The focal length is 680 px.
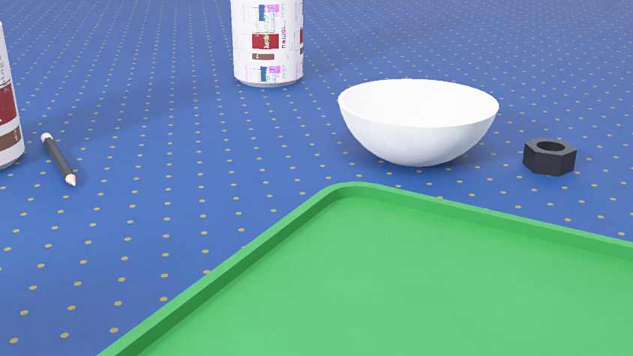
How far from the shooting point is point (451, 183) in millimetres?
484

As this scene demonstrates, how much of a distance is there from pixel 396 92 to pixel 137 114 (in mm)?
238

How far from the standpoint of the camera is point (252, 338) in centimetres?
31.5

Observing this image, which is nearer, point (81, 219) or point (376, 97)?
point (81, 219)

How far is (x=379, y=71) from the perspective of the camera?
763mm

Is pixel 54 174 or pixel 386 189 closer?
pixel 386 189

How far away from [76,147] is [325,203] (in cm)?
23.0

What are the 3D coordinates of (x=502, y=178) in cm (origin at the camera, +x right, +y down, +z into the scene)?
(13.4, 0.1, 49.1)

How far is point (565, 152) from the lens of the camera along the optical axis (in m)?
0.493

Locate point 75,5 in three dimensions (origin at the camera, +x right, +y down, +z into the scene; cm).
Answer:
(-41.2, -29.5, 115.5)

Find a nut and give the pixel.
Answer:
[549, 157]

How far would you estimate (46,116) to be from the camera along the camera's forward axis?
24.30 inches

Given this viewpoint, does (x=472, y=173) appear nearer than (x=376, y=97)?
Yes

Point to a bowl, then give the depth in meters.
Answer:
(417,110), 0.570 meters

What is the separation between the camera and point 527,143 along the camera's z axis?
1.670 feet

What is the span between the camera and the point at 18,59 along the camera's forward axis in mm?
811

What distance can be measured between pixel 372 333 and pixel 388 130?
0.188 m

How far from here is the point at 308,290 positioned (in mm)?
352

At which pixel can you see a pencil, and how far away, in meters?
(58, 159), 0.504 meters

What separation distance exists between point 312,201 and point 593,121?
0.315 meters
